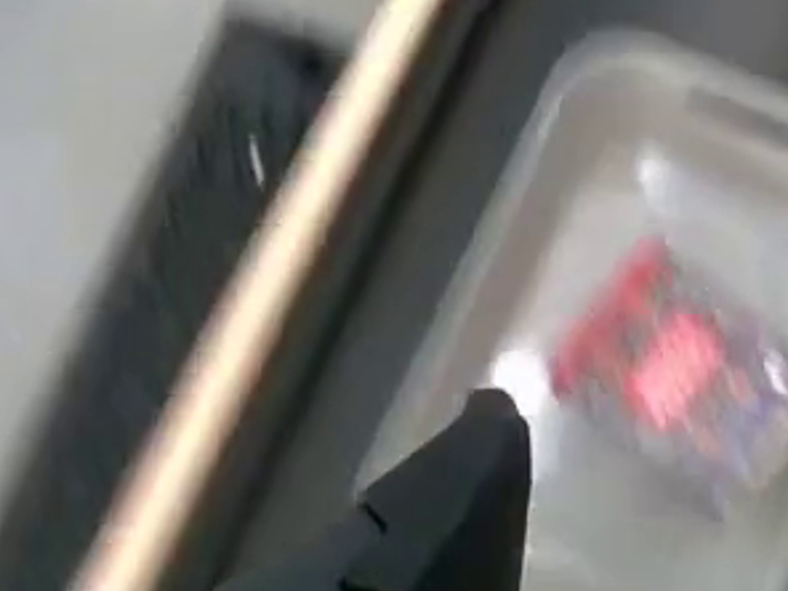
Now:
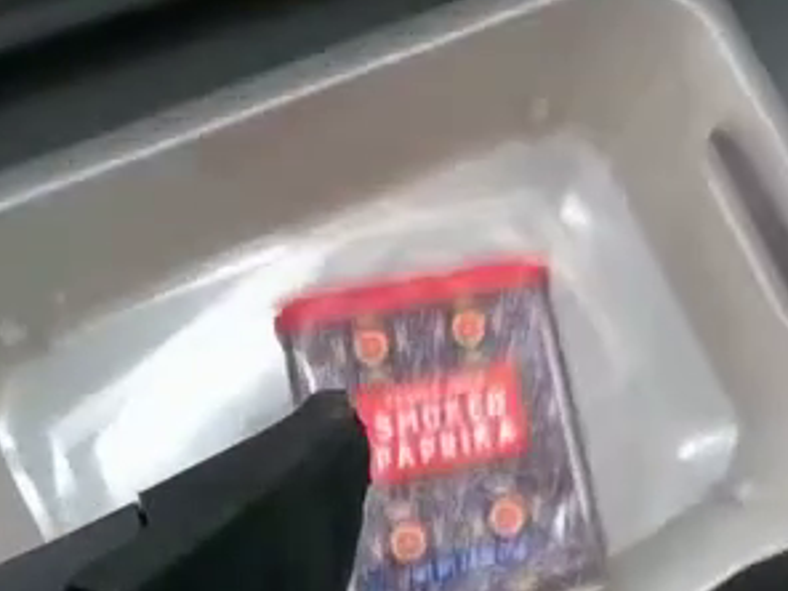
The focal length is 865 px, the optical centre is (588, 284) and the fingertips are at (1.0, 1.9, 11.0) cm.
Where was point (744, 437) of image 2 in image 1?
out of view
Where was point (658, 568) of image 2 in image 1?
out of view
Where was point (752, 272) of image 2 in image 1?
[773, 150]
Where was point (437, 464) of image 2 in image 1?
[689, 398]
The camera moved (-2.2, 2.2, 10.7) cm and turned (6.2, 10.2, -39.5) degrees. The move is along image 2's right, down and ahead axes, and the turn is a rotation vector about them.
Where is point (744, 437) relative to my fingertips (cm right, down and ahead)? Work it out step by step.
In image 1: out of view, so can't triangulate
Estimated depth ≈ 24.8 cm
Right of the camera = (x - centre x) × depth / focal length = (744 - 588) × 24.8 / 865 = 4.5 cm
Down from the camera = (y - centre y) × depth / focal length = (437 - 284) × 24.8 / 865 = 4.4 cm
From the fingertips = (right, down, depth) - fingertips = (4.5, 4.4, 24.8) - (1.0, 1.9, 11.0) = (3.5, 2.5, 13.8) cm
Between the fingers? no
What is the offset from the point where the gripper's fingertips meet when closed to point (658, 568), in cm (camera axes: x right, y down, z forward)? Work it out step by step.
In image 1: out of view, so can't triangulate
Estimated depth ≈ 23.1 cm
Right of the camera = (x - centre x) × depth / focal length = (658 - 588) × 23.1 / 865 = 1.9 cm
Down from the camera = (y - centre y) × depth / focal length = (568 - 284) × 23.1 / 865 = 7.6 cm
From the fingertips = (right, down, depth) - fingertips = (1.9, 7.6, 23.1) - (1.0, 1.9, 11.0) = (0.9, 5.7, 12.1) cm
Between the fingers? no
